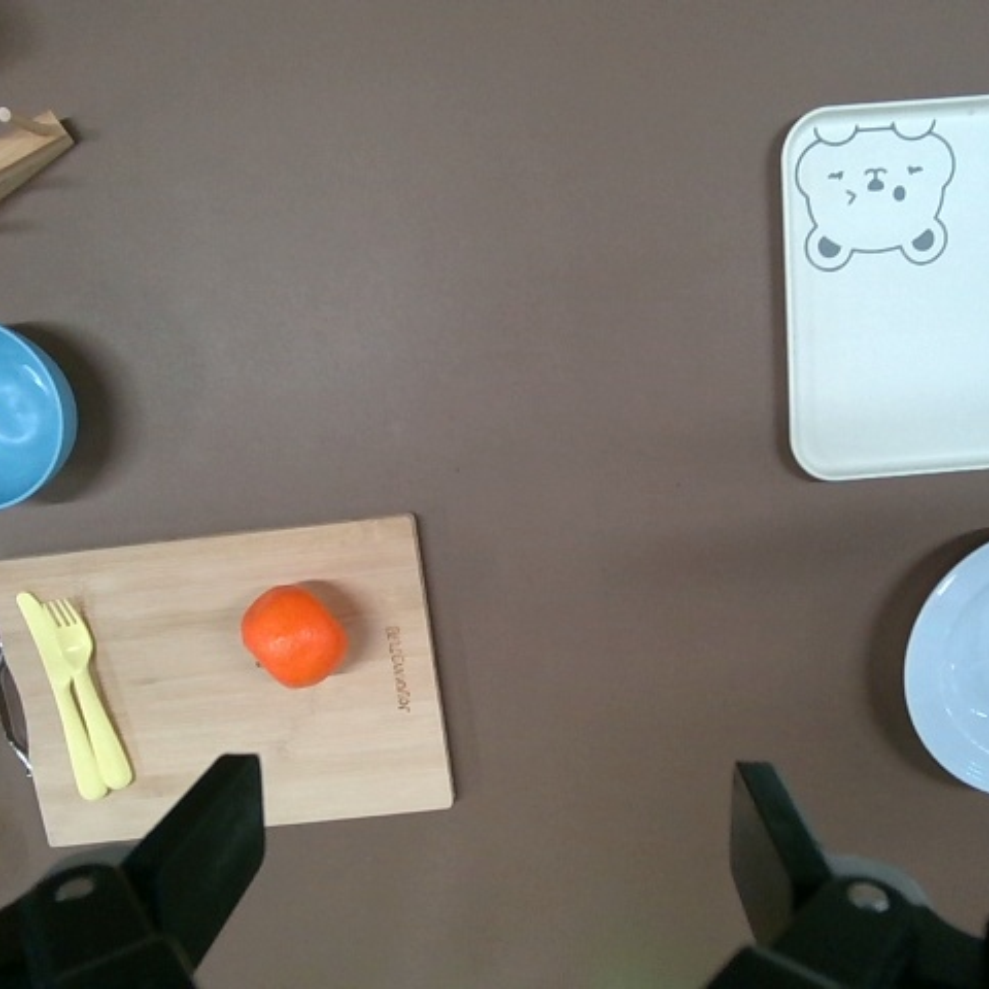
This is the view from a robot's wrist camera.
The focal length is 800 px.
<question>If a grasp were aimed at the exact centre of this view, on which side of the gripper would the orange seen at (297, 639) be, right or left? Format: JSON</question>
<answer>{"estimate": "left"}</answer>
<question>If this photo were flipped top to bottom, which half would the orange seen at (297, 639) appear in, left or right? Format: JSON</question>
<answer>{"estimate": "left"}</answer>
